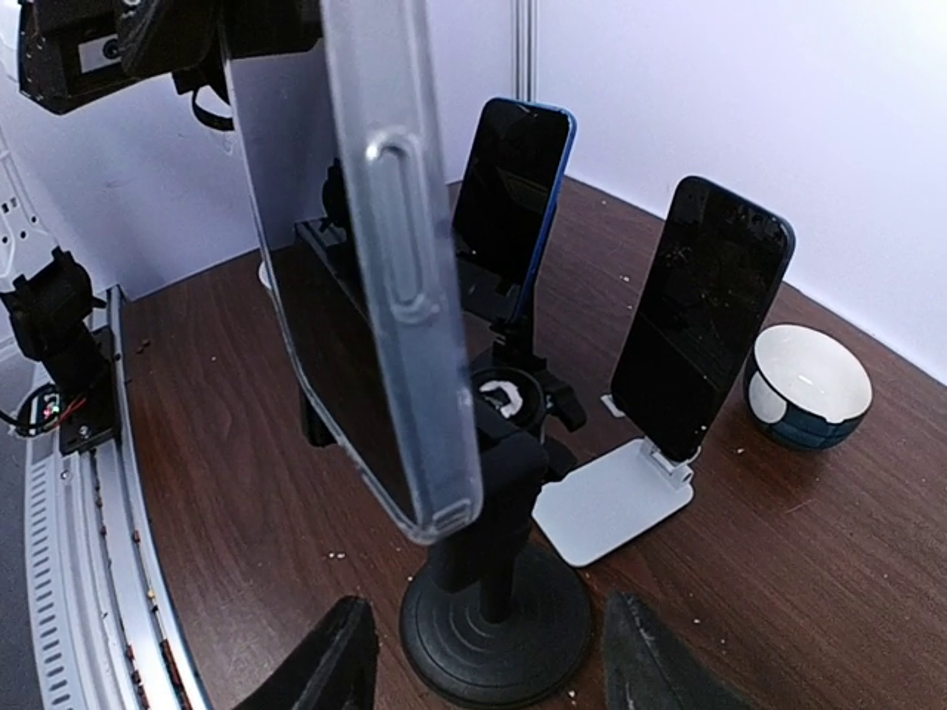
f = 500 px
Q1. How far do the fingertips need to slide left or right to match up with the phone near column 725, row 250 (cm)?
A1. 11.4 cm to the right

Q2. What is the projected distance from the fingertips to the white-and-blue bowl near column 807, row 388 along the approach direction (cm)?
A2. ~27.5 cm

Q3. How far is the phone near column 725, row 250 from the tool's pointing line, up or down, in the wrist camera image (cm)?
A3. 4.4 cm up

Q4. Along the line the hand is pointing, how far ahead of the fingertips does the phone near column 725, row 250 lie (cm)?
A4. ~15.4 cm

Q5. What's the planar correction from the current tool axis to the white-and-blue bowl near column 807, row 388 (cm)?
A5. 28.7 cm to the right, then 9.5 cm down

